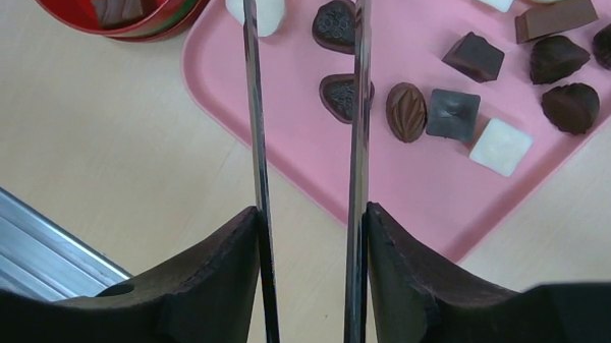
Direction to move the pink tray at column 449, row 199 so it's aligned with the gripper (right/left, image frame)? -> Left.
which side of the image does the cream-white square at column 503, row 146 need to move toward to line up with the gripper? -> Left.
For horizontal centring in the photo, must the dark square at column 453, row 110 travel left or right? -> Left.
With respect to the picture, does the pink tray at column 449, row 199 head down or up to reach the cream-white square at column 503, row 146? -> Up.
